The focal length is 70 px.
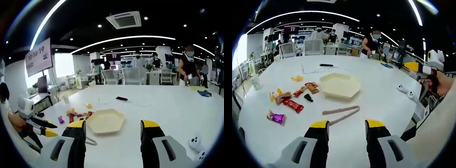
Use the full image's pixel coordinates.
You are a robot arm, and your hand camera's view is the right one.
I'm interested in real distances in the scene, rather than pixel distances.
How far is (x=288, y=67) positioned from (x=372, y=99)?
0.706 metres

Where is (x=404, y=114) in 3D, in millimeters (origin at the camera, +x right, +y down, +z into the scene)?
(312, 152, 277)

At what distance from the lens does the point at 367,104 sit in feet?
1.038

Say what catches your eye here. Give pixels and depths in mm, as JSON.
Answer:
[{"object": "hexagonal tray", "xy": [338, 85], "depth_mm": 399}, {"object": "white bench", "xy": [378, 90], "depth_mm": 431}]

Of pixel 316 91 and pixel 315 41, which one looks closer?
pixel 316 91

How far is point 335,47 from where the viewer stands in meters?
2.638

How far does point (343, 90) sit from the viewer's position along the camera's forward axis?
364 mm

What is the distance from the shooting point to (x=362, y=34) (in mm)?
4865

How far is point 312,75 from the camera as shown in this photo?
447 mm

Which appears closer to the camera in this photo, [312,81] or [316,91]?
[316,91]

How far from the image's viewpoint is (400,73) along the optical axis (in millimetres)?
1079

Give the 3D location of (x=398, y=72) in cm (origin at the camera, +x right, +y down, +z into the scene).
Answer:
(92.6, -23.9, 105.6)

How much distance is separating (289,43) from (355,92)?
1.932 meters

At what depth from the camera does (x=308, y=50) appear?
56.70 inches

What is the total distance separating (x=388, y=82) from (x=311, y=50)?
170.3 centimetres

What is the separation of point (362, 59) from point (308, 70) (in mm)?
913

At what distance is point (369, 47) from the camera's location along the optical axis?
1436 mm

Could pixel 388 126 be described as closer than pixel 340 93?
Yes
